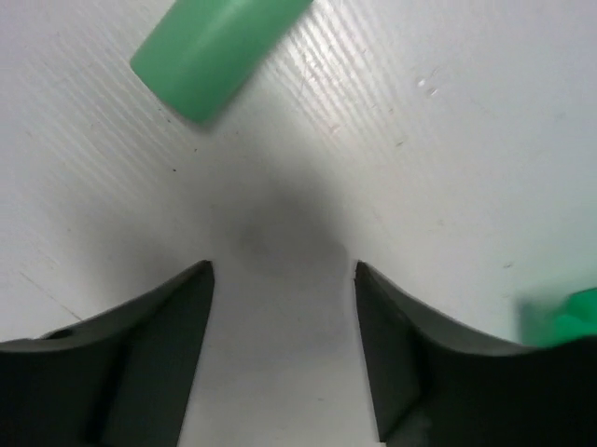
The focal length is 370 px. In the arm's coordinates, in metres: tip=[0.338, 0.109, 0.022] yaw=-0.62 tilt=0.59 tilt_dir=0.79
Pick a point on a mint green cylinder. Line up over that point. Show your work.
Mint green cylinder: pixel (208, 44)
Spot straight below the gripper: (281, 259)
Gap right in the picture: about -0.022 m
Gap up in the picture: about 0.080 m
Picture right, in the arm's axes = (cos(yaw), sin(yaw)) = (cos(-0.62), sin(-0.62)) = (0.814, -0.581)
Picture up, in the arm's axes = (-sin(yaw), cos(yaw)) = (0.581, 0.814)
Move = gap right * picture right + gap up * picture up = -0.022 * (0.814, -0.581) + 0.080 * (0.581, 0.814) = (0.029, 0.078) m
New position = tip + move = (0.338, 0.109) + (0.029, 0.078) = (0.367, 0.187) m
Length of the move = sqrt(0.029^2 + 0.078^2) = 0.083 m
Lined up before moving (within 0.02 m)? 0.083 >= 0.02, so no
